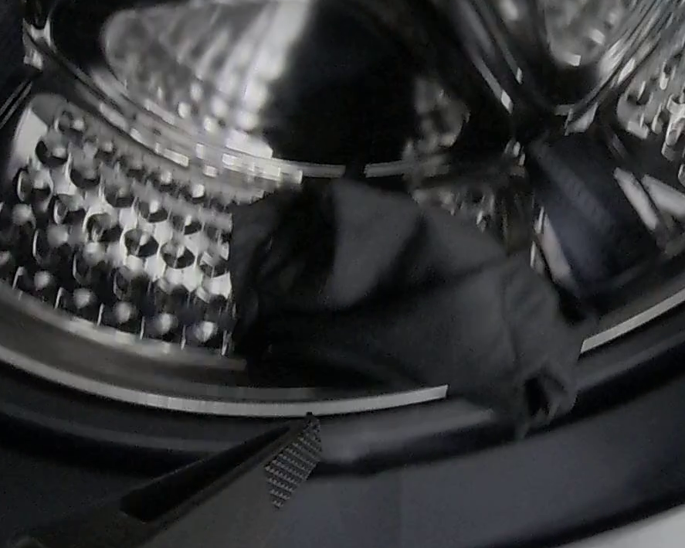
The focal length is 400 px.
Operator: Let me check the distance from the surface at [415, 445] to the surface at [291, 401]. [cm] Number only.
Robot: 5.4
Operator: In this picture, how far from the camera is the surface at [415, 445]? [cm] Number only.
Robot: 16.4
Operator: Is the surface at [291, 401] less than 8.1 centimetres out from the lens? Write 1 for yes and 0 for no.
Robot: 0
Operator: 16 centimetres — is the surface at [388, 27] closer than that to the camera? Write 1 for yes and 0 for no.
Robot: 0
